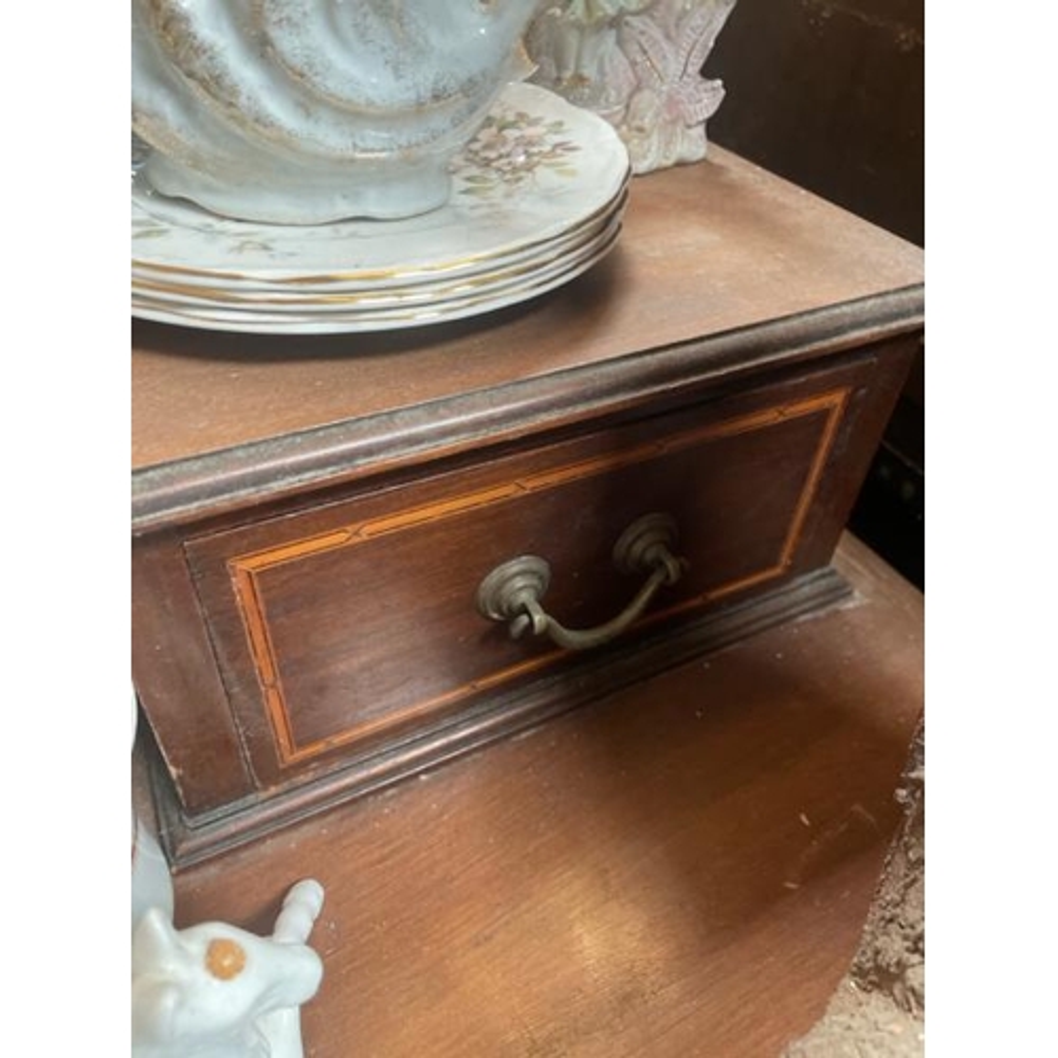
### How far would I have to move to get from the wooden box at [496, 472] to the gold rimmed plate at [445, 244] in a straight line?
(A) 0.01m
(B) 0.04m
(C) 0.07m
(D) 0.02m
(C) 0.07m

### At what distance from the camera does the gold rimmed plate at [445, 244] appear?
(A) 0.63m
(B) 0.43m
(B) 0.43m

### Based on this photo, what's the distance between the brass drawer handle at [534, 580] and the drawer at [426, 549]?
0.05m

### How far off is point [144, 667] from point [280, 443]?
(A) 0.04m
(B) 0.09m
(B) 0.09m

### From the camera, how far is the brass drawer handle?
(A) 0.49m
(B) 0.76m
(A) 0.49m

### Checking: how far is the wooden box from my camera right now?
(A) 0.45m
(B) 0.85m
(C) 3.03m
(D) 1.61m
(A) 0.45m

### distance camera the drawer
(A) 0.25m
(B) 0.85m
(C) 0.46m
(C) 0.46m

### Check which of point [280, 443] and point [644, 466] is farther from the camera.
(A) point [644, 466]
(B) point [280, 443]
(A) point [644, 466]

